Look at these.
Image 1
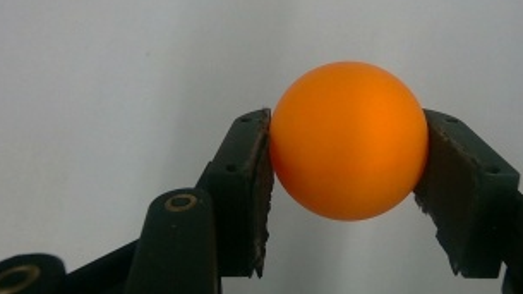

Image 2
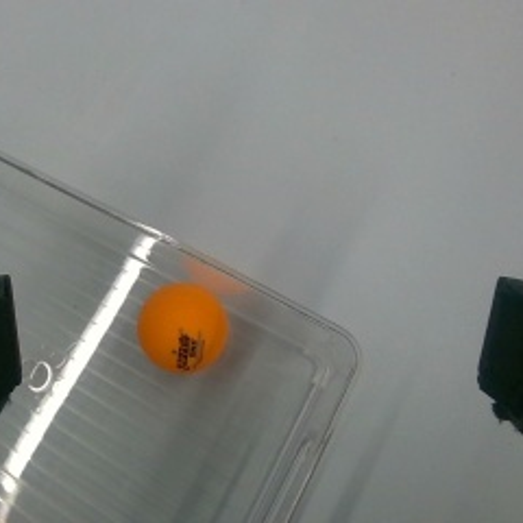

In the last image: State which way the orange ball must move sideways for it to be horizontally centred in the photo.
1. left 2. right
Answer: 2
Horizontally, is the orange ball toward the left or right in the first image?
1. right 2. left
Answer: 1
